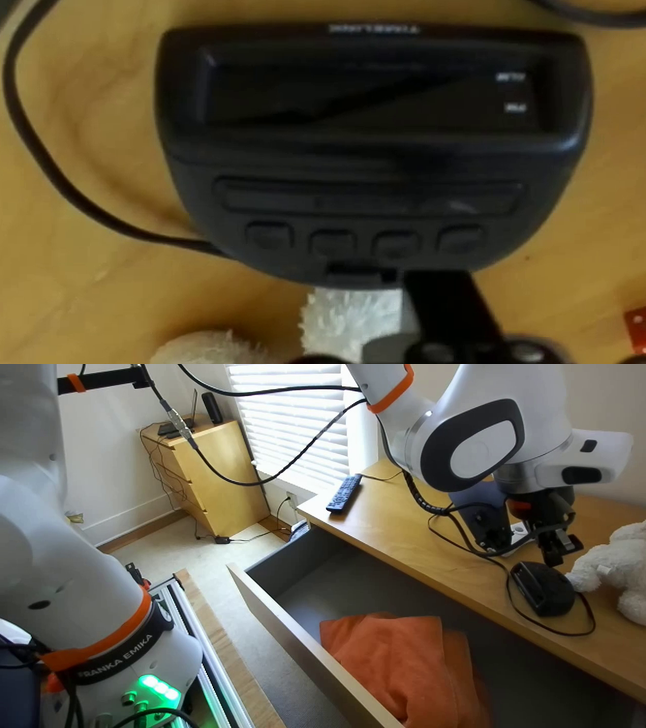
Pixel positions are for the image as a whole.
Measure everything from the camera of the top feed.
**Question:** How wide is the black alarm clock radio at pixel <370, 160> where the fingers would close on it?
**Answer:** Roughly 64 millimeters.

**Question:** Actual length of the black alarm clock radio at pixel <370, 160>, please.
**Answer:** It measures roughly 90 millimeters.

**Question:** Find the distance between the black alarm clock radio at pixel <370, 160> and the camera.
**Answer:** Roughly 161 millimeters.

